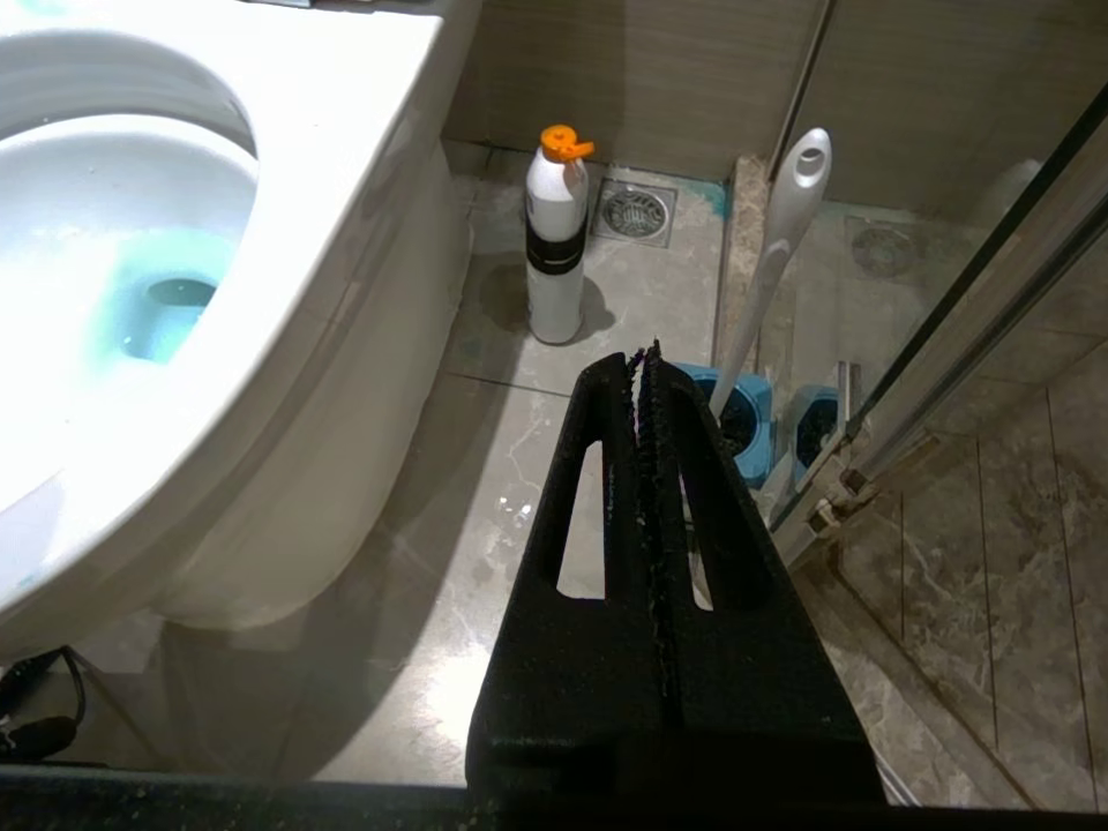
Prompt: Am I right that the white bottle is wider than 0.04m?
Response: yes

Prompt: From the camera, how far is the white bottle in m? Use a full sentence.
Response: Measured from the camera, the white bottle is 0.66m away.

